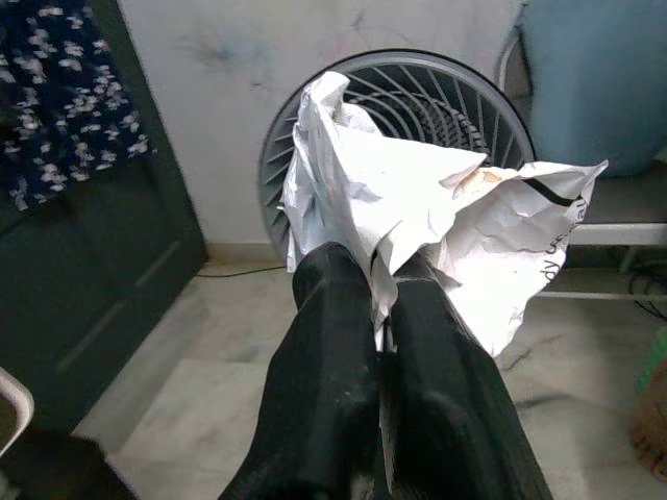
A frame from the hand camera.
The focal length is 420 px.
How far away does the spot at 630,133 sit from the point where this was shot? Roughly 92.0 centimeters from the viewpoint.
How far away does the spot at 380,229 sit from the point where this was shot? Roughly 7.2 centimeters from the viewpoint.
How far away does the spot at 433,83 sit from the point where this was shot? Roughly 37.8 centimeters from the viewpoint.
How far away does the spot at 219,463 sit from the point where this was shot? Roughly 90.8 centimeters from the viewpoint.
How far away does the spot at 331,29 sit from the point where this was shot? Roughly 109.0 centimeters from the viewpoint.
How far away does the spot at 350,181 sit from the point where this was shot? Roughly 7.6 centimeters from the viewpoint.
